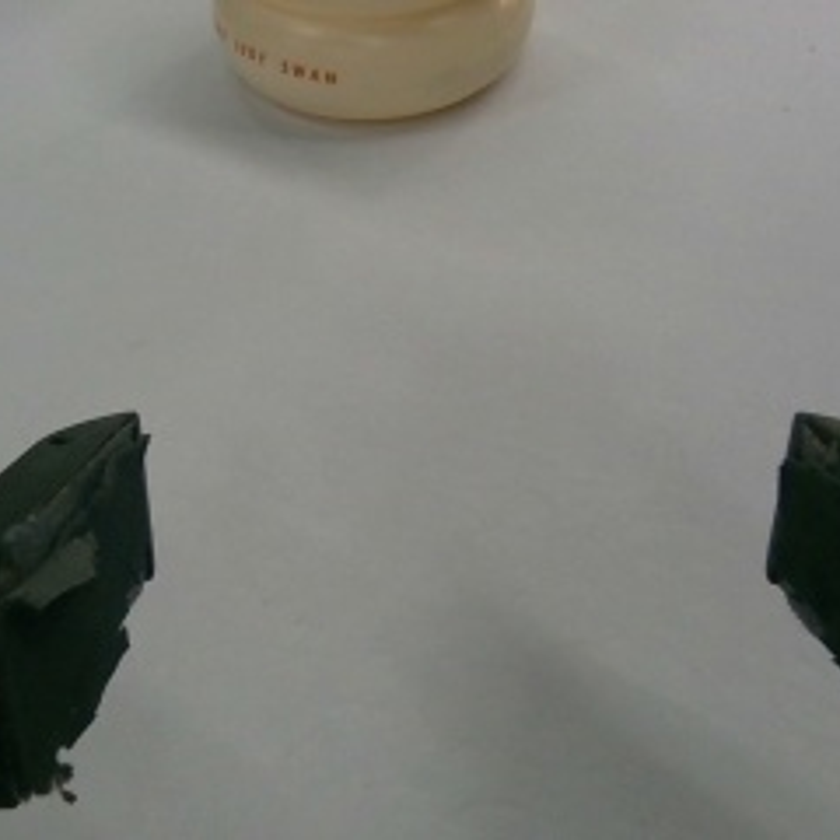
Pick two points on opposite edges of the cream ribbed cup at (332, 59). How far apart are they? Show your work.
Physical size ≈ 8.5 cm
Endpoints: (232, 59), (512, 59)
Apparent size = 512 - 232 = 280 px
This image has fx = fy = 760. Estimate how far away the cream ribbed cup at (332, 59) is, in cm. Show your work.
Distance = focal length × physical size / apparent size = 760 × 8.5 / 280 = 23.1 cm
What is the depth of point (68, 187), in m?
0.227
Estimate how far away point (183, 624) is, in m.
0.147
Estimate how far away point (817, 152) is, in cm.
22.1
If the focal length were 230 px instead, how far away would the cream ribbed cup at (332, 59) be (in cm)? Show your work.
Distance = focal length × physical size / apparent size = 230 × 8.5 / 280 = 7.0 cm
